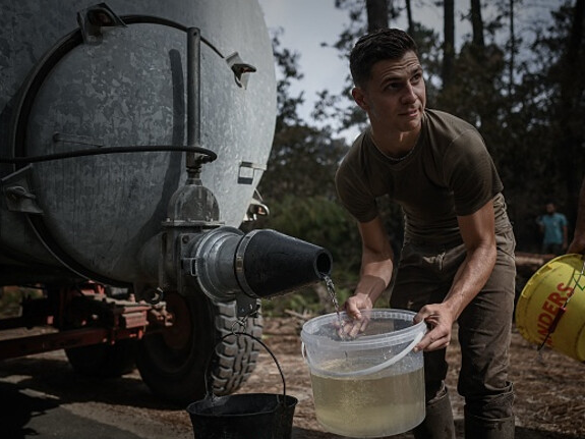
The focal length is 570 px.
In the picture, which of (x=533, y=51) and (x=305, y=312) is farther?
(x=533, y=51)

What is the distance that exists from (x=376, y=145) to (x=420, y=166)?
0.21 metres

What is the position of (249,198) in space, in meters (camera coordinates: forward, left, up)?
(2.97, 0.22, 0.11)

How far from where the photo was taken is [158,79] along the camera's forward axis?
2.35m

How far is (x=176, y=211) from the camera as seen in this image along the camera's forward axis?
223cm

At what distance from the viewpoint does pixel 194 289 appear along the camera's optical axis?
2.29 meters

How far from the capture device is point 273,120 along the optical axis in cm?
313

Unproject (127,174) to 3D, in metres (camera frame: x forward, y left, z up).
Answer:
(2.32, 0.66, 0.18)

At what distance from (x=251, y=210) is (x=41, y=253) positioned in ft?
4.04

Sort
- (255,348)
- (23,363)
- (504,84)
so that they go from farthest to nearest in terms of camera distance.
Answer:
(504,84) → (23,363) → (255,348)

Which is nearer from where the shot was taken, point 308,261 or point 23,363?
point 308,261

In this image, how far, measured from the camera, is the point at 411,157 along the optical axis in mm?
2336

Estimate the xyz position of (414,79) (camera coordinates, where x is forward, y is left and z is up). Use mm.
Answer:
(2198, -471, 538)

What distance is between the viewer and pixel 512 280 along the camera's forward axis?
2446mm

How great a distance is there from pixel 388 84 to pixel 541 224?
9.41m

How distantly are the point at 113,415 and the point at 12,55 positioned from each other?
8.17ft

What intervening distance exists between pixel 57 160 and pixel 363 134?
4.22 ft

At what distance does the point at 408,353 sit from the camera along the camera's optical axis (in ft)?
6.55

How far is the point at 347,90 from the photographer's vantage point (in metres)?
13.9

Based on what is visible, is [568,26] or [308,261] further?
[568,26]

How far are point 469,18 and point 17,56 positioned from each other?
457 inches

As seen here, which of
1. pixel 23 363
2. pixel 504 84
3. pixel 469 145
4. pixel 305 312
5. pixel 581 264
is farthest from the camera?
pixel 504 84

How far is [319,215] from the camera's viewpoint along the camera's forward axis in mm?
10585
